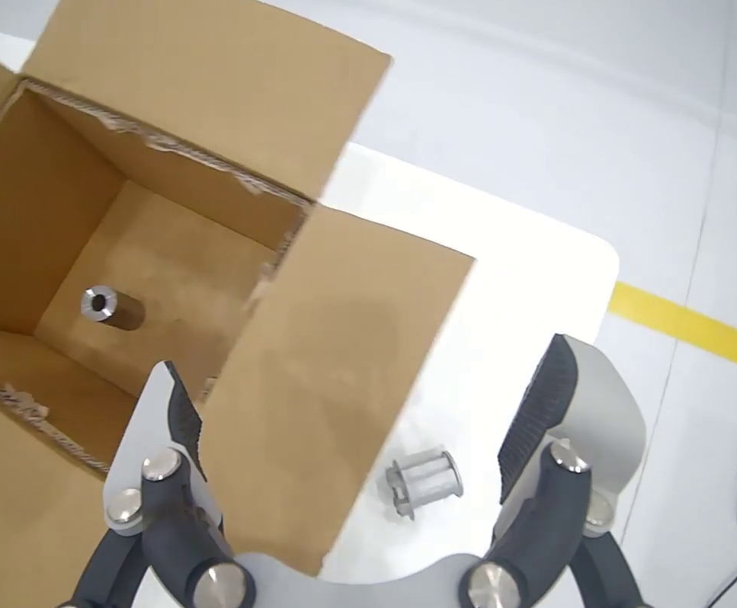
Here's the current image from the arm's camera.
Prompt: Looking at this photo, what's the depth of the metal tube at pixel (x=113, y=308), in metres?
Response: Measured from the camera, the metal tube at pixel (x=113, y=308) is 0.370 metres away.

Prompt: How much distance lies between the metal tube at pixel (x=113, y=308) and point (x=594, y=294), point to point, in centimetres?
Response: Between the metal tube at pixel (x=113, y=308) and point (x=594, y=294), the distance is 51.2 centimetres.

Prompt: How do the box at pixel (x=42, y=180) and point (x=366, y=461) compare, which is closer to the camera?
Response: Weighing the box at pixel (x=42, y=180) against point (x=366, y=461) for camera distance, the nearer is point (x=366, y=461).

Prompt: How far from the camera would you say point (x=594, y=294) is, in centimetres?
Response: From the lens, point (x=594, y=294) is about 40.9 centimetres away.

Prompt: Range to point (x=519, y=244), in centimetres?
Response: Seen from the camera, point (x=519, y=244) lies at a depth of 42.3 centimetres.

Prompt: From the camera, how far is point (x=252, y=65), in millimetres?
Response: Point (x=252, y=65) lies at roughly 297 millimetres from the camera.

